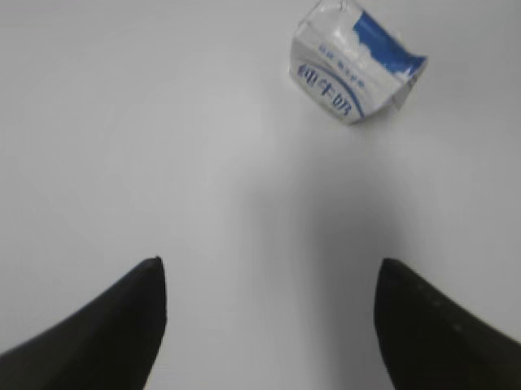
Where is the carton at (354,68) left-right relative to the gripper fingers, and how far?
A. left by 44 millimetres
B. right by 44 millimetres

B.

how much further forward from the fingertips to the carton at (354,68)
A. 114 millimetres
B. 47 millimetres
C. 177 millimetres
D. 73 millimetres

A.

In the gripper's frame of reference, is the carton at (354,68) up or down from the jaws' axis, and how much?
A. down by 56 millimetres
B. up by 56 millimetres

B.

